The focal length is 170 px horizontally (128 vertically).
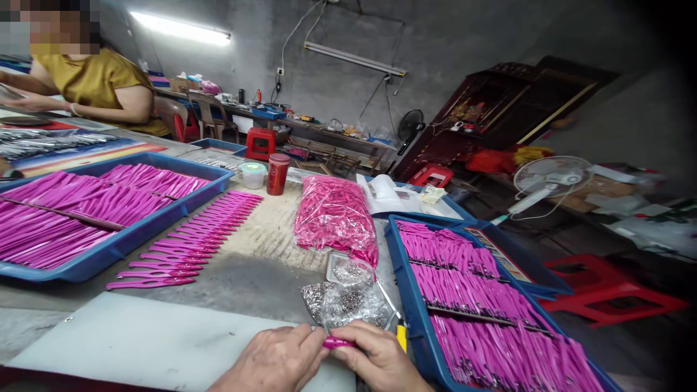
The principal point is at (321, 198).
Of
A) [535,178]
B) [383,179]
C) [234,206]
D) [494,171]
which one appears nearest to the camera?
[234,206]

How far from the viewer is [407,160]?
8.427 ft

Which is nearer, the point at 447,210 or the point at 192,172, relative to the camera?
the point at 192,172

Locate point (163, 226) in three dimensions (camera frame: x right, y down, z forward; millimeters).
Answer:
(-358, 85, 385)

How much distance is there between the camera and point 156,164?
1.871 ft

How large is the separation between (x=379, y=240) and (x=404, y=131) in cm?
226.4

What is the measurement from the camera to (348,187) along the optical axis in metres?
0.571

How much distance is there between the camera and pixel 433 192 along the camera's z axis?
0.810 metres

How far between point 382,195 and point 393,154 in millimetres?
2576

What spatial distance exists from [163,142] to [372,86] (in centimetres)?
238.0

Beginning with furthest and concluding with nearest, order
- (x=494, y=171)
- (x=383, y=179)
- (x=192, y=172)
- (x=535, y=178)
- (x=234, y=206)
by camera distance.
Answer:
(x=494, y=171) → (x=535, y=178) → (x=383, y=179) → (x=192, y=172) → (x=234, y=206)

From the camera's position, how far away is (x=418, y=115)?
1.806 metres

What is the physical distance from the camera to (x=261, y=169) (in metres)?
0.577

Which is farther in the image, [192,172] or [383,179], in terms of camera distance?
[383,179]

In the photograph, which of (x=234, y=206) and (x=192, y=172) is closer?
(x=234, y=206)

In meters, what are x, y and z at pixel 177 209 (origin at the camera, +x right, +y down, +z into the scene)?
(-0.337, 0.037, 0.399)

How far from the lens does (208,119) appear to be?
6.930 feet

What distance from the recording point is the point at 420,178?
2345 mm

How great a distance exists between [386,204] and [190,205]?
58.6 centimetres

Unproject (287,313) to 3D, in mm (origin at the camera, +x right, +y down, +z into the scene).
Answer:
(-59, 272, 301)

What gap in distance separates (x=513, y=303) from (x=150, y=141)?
137.3 centimetres

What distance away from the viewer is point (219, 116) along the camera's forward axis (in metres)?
2.050

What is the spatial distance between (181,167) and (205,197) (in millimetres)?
224
